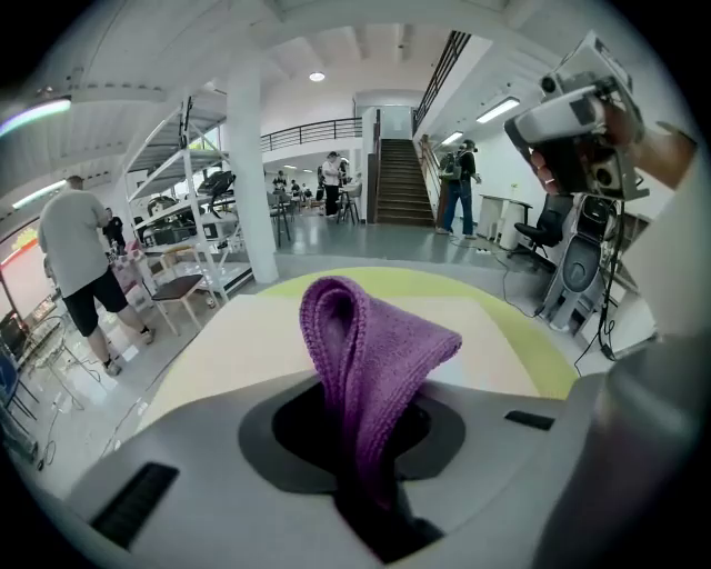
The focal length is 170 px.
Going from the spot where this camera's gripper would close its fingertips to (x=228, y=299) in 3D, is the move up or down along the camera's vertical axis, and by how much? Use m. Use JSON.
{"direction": "down", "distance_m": 0.092}

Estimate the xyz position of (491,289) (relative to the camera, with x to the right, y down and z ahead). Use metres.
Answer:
(1.493, 0.050, 1.474)

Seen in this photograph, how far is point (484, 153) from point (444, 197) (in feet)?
6.941

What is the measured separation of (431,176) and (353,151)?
11.699 ft

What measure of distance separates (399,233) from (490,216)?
5.939 feet

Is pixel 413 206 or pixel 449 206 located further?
pixel 413 206

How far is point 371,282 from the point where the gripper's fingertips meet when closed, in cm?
26.6

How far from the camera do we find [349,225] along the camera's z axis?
2971mm

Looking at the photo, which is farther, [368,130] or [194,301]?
[368,130]

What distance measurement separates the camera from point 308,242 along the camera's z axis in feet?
6.778

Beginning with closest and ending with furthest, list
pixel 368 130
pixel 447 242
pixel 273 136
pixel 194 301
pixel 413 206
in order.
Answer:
pixel 194 301, pixel 447 242, pixel 368 130, pixel 413 206, pixel 273 136

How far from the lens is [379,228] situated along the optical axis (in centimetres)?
274.2

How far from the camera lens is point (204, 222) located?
118.3 cm

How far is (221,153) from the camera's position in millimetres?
1052

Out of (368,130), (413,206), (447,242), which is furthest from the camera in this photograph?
(413,206)

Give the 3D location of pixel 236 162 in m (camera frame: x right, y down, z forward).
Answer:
(-1.052, -1.120, 1.149)

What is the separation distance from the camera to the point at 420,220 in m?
3.049

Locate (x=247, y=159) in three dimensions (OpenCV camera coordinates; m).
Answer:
(-0.948, -1.148, 1.171)

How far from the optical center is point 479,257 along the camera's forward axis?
1.647 meters

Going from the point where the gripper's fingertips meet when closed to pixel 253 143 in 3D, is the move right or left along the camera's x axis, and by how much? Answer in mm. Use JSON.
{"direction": "left", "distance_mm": 914}

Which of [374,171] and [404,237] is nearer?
[404,237]

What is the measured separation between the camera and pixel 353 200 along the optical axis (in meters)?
3.257

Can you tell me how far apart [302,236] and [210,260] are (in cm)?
137.4

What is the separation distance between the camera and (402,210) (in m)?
3.200

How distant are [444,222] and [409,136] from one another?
548.4 centimetres

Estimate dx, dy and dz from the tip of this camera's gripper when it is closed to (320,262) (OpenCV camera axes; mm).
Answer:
(-326, -282, 1606)

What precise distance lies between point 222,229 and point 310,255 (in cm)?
89.7
